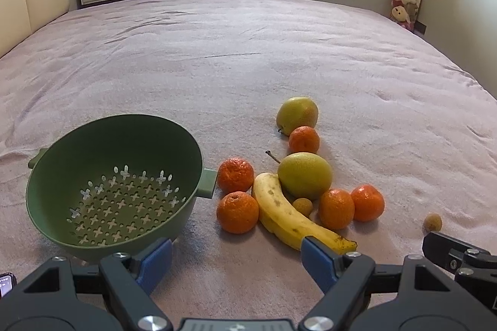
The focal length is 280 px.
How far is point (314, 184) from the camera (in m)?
0.331
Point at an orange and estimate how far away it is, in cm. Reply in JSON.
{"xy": [238, 209], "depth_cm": 29.7}
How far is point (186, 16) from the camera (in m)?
0.951
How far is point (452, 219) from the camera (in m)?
0.321
